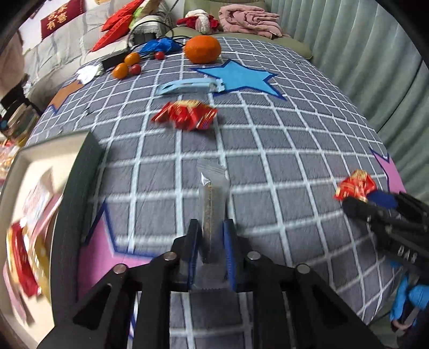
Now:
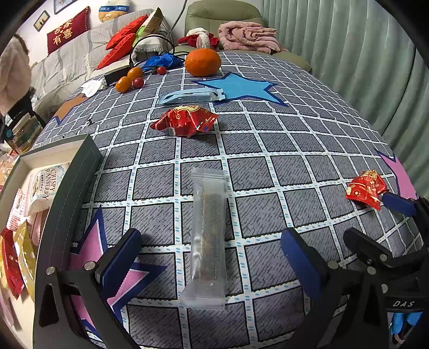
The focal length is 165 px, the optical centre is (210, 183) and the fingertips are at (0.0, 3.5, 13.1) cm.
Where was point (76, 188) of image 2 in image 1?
[81, 184]
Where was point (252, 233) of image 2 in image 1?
[245, 227]
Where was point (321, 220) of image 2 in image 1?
[309, 215]
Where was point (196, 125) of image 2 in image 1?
[196, 121]
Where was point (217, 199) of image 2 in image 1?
[220, 192]
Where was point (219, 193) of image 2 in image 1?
[222, 186]
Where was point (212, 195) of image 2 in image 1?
[215, 188]
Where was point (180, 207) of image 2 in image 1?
[181, 201]
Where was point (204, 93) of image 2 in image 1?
[204, 83]
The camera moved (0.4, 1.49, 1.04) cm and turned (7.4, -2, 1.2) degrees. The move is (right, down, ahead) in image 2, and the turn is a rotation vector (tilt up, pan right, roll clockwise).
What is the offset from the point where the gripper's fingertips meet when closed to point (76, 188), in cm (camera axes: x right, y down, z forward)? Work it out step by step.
In image 1: (81, 184)
Lens distortion: large, but it mostly cancels out here
With the camera's turn undone = (81, 184) rotated by (-7.4, 2, -1.2) degrees = (89, 208)
Disparity in y = 208 − 188 = 20 px
Pixels from centre = 208 − 183 = 25 px
Depth = (focal length × move down − pixels from centre × move ahead) ÷ disparity = (165 × 1.49 − 25 × 1.04) ÷ 20 = (245.85 − 26) ÷ 20 = 219.85 ÷ 20 = 11.0 cm
Right of the camera ≈ -11.8 cm
Down from the camera ≈ 0.4 cm
From the fingertips = (right, down, depth) − fingertips = (-11.8, 0.4, 11.0) − (0.0, 3.5, 13.1) = (-11.8, -3.1, -2.1) cm
Between the fingers? no
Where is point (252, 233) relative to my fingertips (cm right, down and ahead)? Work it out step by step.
In image 1: (245, 227)
Lens distortion: small
With the camera's turn undone = (245, 227) rotated by (-7.4, 2, -1.2) degrees = (254, 250)
Disparity in y = 250 − 233 = 17 px
Pixels from centre = 250 − 183 = 67 px
Depth = (focal length × move down − pixels from centre × move ahead) ÷ disparity = (165 × 1.49 − 67 × 1.04) ÷ 17 = (245.85 − 69.68) ÷ 17 = 176.17 ÷ 17 = 10.4 cm
Right of the camera ≈ 2.7 cm
Down from the camera ≈ 3.4 cm
From the fingertips = (right, down, depth) − fingertips = (2.7, 3.4, 10.4) − (0.0, 3.5, 13.1) = (2.7, -0.1, -2.7) cm
Between the fingers? maybe
